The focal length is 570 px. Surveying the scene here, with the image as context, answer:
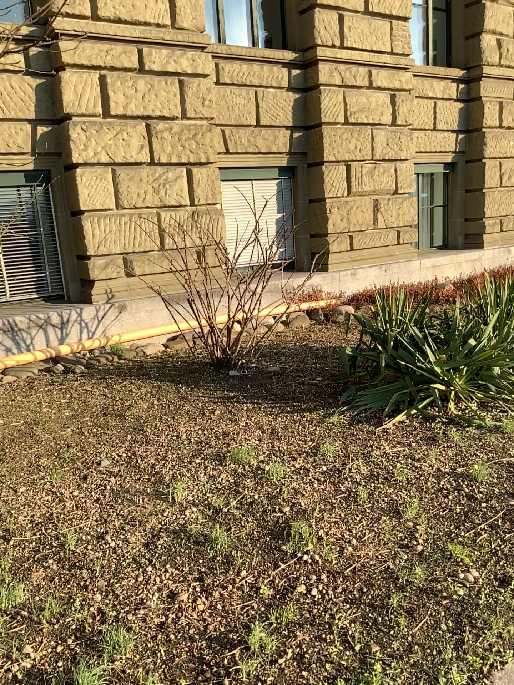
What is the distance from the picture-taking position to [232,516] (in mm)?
2779

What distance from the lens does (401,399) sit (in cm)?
408

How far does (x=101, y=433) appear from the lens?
3824 millimetres

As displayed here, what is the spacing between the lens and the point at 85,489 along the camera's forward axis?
121 inches

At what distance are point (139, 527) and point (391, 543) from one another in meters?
1.18

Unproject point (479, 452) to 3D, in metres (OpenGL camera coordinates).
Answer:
(1.30, -0.68, -3.29)

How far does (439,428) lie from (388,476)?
2.35 feet

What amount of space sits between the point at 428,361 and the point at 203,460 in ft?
6.07

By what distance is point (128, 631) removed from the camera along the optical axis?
80.6 inches

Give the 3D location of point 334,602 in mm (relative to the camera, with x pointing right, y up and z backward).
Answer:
(301, -1020, -2168)

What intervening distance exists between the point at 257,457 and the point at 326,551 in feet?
3.26

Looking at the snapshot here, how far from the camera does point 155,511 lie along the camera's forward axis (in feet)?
9.39

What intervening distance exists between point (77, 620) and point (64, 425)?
1.99m

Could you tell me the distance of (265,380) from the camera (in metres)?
4.82

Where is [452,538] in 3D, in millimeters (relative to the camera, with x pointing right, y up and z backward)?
(884, -913, -2553)

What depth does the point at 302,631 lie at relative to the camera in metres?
2.02

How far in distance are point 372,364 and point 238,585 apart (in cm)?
254

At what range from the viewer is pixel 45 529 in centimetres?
270

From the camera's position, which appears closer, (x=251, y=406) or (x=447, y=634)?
(x=447, y=634)
